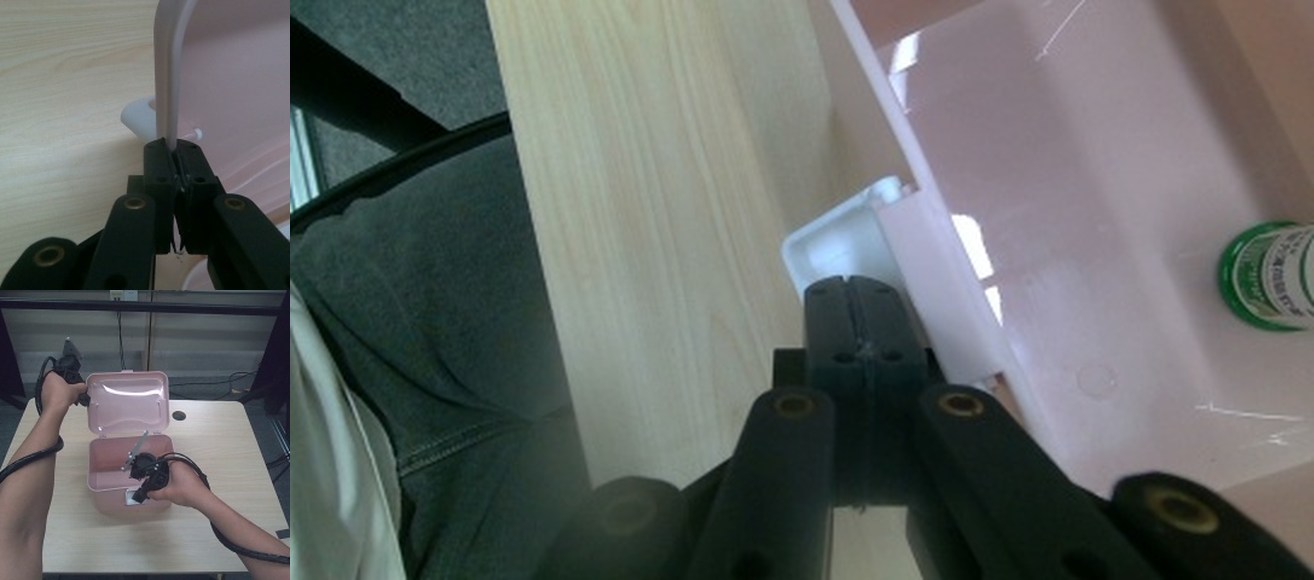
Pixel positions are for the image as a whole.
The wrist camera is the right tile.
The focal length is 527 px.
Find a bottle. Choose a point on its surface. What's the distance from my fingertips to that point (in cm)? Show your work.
Where the fingertips would meet: pixel (842, 320), depth ≈ 11.2 cm
Bottle: pixel (1269, 276), depth ≈ 16.8 cm
Ahead = object depth - fingertip depth = 16.8 - 11.2 = 5.6 cm
Right of the fingertips ≈ 14.3 cm
Down from the fingertips ≈ -1.1 cm
Straight-line distance = sqrt(ahead^2 + right^2 + down^2) = sqrt(5.6^2 + 14.3^2 + (-1.1)^2) = 15.4 cm
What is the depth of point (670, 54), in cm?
23.2
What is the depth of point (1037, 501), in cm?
5.5
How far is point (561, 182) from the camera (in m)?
0.236
